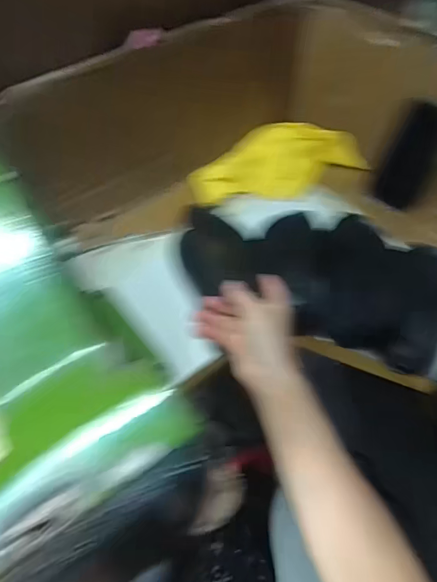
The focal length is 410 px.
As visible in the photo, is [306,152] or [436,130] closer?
[436,130]

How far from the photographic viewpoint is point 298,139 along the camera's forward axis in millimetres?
796

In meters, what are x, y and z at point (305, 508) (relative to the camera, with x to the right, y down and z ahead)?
(0.079, 0.197, 0.369)

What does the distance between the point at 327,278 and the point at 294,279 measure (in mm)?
44

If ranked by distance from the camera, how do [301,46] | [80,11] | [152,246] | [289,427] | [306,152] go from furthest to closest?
[306,152], [301,46], [152,246], [80,11], [289,427]

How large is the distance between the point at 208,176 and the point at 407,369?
1.583ft

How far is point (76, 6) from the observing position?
0.483 m

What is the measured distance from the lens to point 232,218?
0.672 metres

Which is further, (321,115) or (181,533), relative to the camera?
(181,533)

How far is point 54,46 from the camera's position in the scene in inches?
19.01

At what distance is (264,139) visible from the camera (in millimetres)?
802

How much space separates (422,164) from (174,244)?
436mm

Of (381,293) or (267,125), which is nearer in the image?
(381,293)

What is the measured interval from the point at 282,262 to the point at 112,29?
37.7 cm

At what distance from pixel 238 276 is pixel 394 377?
0.244 m

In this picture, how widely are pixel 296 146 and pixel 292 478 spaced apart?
62.3 centimetres

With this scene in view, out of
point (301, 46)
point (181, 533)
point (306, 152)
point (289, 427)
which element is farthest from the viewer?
point (181, 533)

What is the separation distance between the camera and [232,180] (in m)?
0.777

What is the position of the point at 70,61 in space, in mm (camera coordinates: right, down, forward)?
(-184, -286, 506)

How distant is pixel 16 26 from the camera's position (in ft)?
1.446

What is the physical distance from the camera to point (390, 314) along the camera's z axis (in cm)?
48.8

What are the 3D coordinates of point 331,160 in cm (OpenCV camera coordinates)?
(21.4, -24.8, 77.3)

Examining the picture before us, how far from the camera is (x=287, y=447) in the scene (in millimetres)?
384
